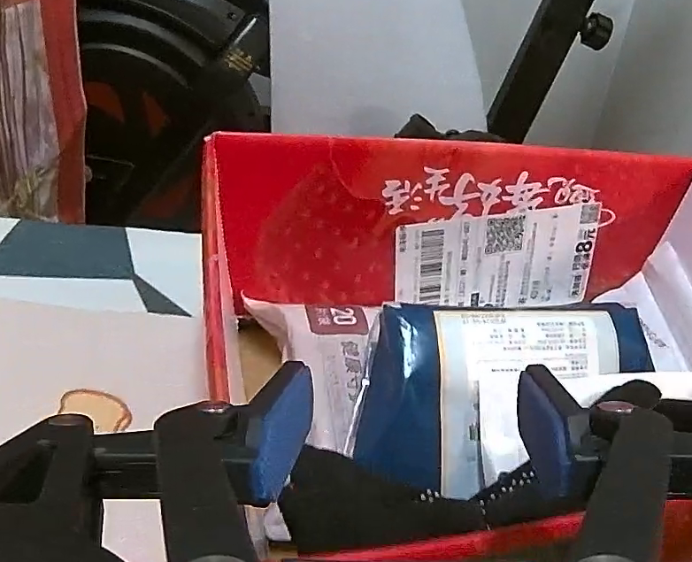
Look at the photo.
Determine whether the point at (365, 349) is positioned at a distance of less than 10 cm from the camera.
no
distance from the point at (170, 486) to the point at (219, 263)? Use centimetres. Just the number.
15.9
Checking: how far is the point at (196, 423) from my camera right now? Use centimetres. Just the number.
10.1
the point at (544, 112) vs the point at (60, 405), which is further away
point at (544, 112)
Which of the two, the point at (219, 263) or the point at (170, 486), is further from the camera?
point at (219, 263)
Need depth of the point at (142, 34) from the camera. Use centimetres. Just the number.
79.8
